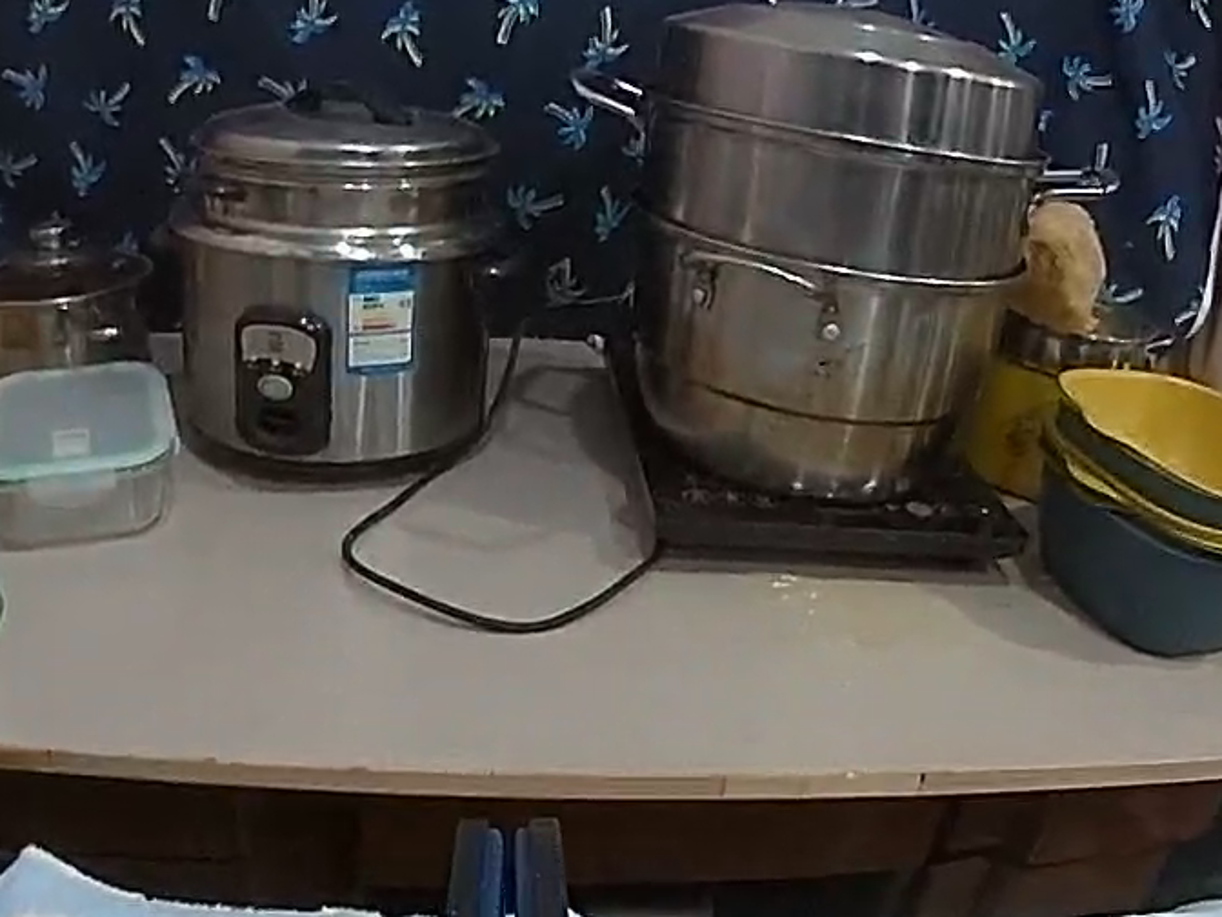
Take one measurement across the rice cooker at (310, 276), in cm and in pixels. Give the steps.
Physical size: about 22.8 cm
Opposite edges: (182, 264), (490, 293)
Apparent size = sqrt((490 - 182)^2 + (293 - 264)^2) = 309 px
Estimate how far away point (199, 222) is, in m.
0.757
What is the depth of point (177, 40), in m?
0.920
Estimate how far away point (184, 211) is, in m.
0.773
